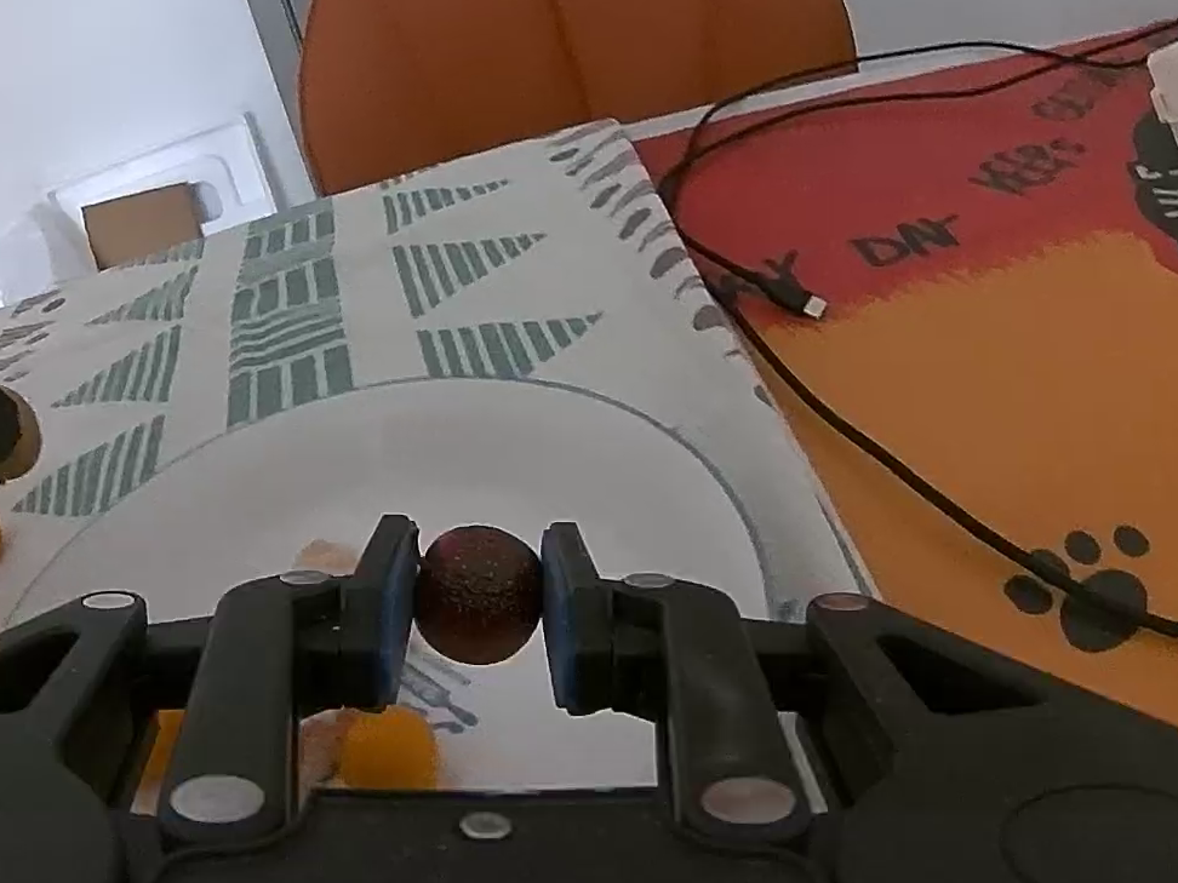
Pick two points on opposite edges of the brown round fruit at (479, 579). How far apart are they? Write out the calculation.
True size ≈ 2.0 cm
Opposite edges: (472, 664), (485, 527)
Size in pixels = √((485 - 472)² + (664 - 527)²) = 138 px
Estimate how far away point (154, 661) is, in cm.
8.5
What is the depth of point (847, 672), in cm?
7.4
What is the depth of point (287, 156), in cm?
176.5
